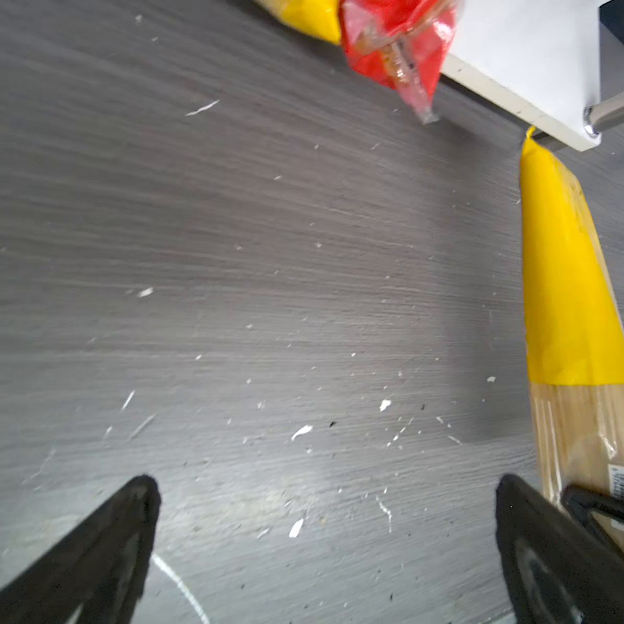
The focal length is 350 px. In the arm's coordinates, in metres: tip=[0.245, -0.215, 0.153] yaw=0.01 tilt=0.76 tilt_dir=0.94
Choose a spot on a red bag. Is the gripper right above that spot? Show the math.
Red bag: at (397, 33)
Spot straight below the gripper: (202, 412)
Error right in the picture ≈ 0.069 m
Error up in the picture ≈ 0.188 m
Picture right, in the arm's axes = (cos(yaw), sin(yaw)) = (cos(0.01), sin(0.01)) = (1.000, 0.010)
Picture up, in the arm's axes = (-sin(yaw), cos(yaw)) = (-0.010, 1.000)
Move = error right × picture right + error up × picture up = 0.069 × (1.000, 0.010) + 0.188 × (-0.010, 1.000) = (0.067, 0.189) m
Target = tip + move = (0.245, -0.215) + (0.067, 0.189) = (0.312, -0.026) m
Length of the move = √(0.067² + 0.189²) = 0.201 m
Lined up (within 0.02 m)? 0.201 ≥ 0.02, so no
